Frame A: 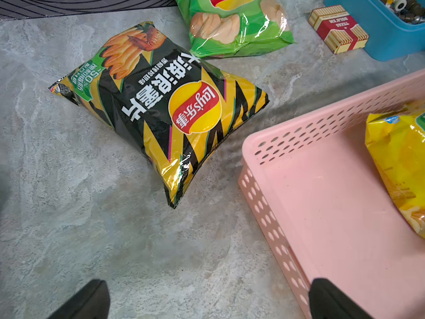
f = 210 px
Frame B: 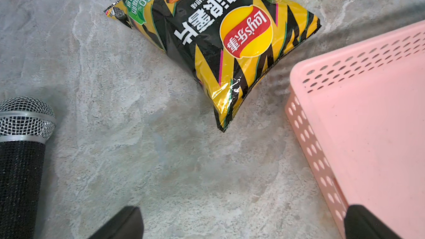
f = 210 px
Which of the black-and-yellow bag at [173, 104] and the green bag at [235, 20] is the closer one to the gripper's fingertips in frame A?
the black-and-yellow bag
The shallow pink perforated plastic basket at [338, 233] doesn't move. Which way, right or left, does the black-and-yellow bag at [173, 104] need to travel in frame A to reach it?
right
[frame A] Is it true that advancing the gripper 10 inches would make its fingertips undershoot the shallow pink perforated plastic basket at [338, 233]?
no
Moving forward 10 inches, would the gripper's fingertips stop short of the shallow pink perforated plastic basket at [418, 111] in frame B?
no
